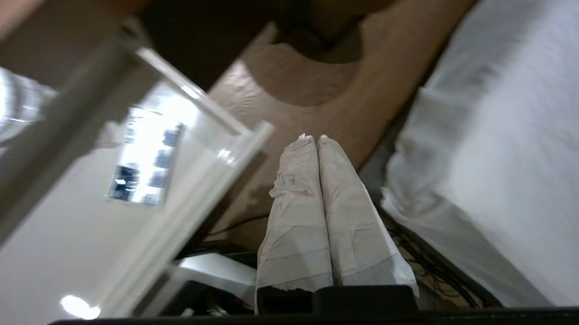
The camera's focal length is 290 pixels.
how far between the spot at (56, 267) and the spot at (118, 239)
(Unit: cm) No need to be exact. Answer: 12 centimetres
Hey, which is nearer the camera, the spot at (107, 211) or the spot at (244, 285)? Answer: the spot at (107, 211)
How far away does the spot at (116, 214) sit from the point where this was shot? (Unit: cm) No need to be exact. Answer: 61 centimetres
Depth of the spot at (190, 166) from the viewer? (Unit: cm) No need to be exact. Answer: 64 centimetres
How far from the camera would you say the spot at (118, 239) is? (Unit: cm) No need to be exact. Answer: 61 centimetres
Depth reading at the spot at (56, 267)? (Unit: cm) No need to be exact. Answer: 58 centimetres
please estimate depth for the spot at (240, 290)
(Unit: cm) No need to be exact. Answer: 82 centimetres
